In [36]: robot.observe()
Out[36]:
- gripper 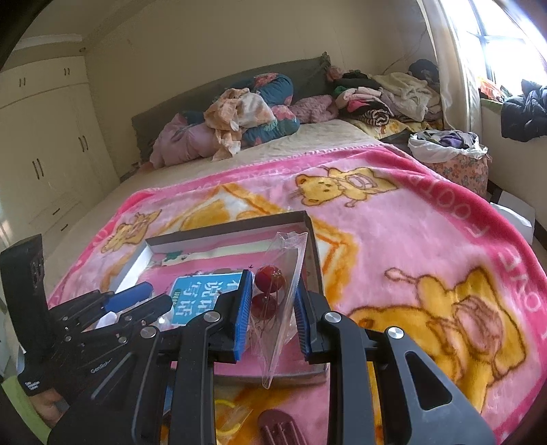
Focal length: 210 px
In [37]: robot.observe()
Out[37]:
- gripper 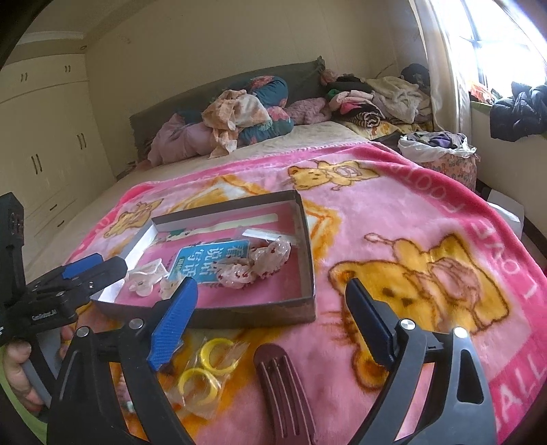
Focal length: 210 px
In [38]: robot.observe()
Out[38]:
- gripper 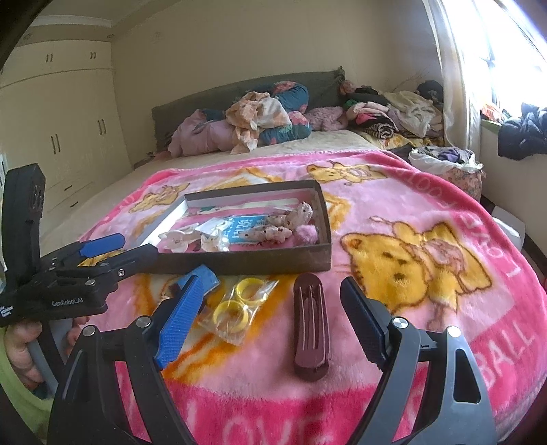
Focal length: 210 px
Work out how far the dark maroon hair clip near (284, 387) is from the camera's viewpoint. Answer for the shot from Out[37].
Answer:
The depth is 0.13 m.
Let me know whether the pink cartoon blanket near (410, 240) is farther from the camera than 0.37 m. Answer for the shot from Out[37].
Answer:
no
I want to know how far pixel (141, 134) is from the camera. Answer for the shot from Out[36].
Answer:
Roughly 1.86 m.
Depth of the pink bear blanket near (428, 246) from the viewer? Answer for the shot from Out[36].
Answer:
I'd say 0.22 m.
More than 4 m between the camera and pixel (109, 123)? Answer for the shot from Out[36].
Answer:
no
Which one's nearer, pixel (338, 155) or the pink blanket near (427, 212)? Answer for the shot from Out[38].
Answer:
The pink blanket near (427, 212) is nearer.
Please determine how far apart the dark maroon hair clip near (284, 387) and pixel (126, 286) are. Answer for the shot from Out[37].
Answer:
Best guess: 0.29 m.
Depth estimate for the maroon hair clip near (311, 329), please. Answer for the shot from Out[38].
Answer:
0.17 m.
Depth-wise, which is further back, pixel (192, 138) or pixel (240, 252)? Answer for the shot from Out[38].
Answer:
pixel (192, 138)
